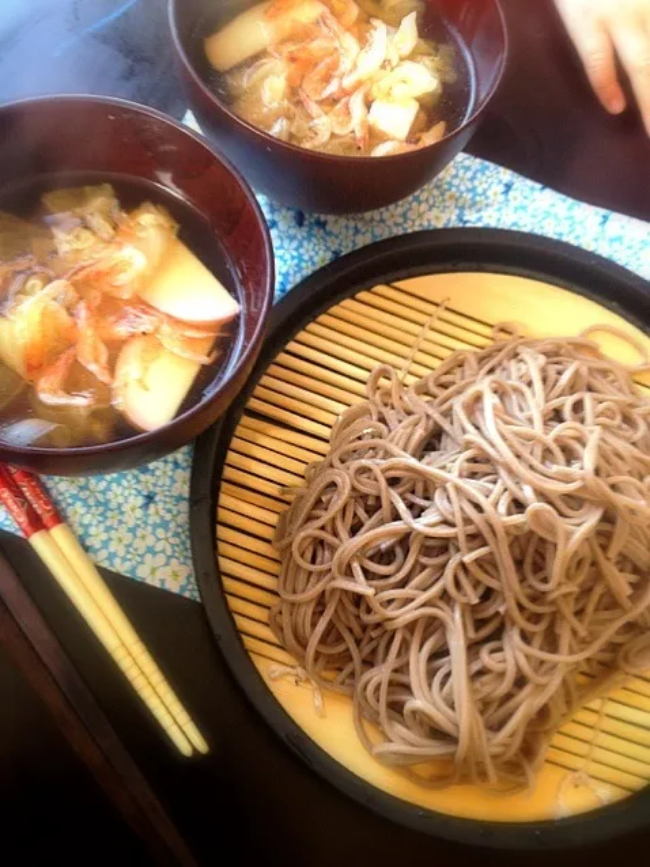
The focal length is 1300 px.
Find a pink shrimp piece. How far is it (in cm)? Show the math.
Position in the image: (91, 344)
Edge pixels: (79, 302), (108, 385)
Size in pixels = √((108 − 79)² + (385 − 302)²) = 88 px
Actual size ≈ 3.6 cm
Depth = focal length × actual size ÷ size in pixels = 1300 × 3.6 ÷ 88 = 53.2 cm
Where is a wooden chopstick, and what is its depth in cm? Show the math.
Position in the image: (105, 599)
Edge pixels: (12, 466), (206, 752)
Size in pixels = √((206 − 12)² + (752 − 466)²) = 346 px
Actual size ≈ 14.5 cm
Depth = focal length × actual size ÷ size in pixels = 1300 × 14.5 ÷ 346 = 54.5 cm
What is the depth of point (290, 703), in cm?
54.4
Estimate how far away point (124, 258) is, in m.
0.547
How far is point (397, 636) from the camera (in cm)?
55.8
